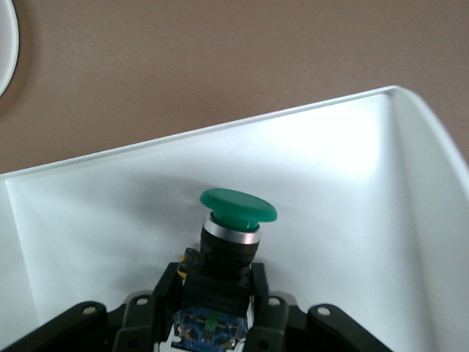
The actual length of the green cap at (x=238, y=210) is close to 3.7 cm.
